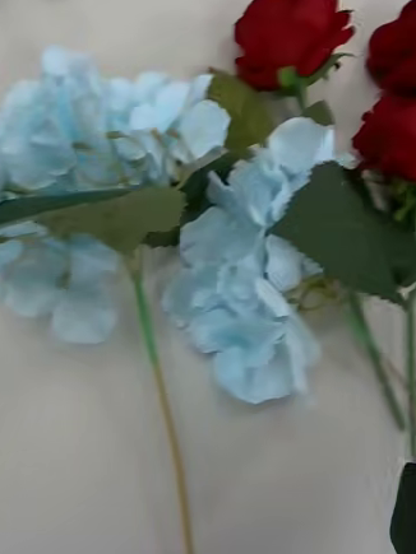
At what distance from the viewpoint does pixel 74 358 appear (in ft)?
0.916

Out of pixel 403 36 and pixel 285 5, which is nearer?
pixel 285 5

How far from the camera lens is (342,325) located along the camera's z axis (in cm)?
35.6

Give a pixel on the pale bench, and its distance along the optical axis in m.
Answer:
[41, 461], 0.262 m

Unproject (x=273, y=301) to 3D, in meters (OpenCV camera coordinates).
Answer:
(0.031, 0.011, 0.244)

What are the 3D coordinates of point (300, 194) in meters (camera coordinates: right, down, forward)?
(0.047, -0.043, 0.256)

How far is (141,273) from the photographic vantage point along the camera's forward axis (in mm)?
304

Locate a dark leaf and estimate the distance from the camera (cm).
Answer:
[354,233], 26.3 cm

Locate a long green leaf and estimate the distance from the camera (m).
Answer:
(79, 214), 0.214 m

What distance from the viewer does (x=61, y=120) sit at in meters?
0.206

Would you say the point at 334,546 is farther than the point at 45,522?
Yes

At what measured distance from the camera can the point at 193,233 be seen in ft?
0.980

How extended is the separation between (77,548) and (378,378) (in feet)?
0.714

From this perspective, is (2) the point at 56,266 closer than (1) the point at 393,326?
Yes

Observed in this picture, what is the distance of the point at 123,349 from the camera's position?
0.291m

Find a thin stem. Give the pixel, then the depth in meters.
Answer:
[171,438], 0.292 meters

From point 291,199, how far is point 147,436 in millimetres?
153

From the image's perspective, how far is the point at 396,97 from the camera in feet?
1.366

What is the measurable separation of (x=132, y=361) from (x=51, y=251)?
7.9 cm

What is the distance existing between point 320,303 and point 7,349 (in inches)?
8.08

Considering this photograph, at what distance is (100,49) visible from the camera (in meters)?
0.328
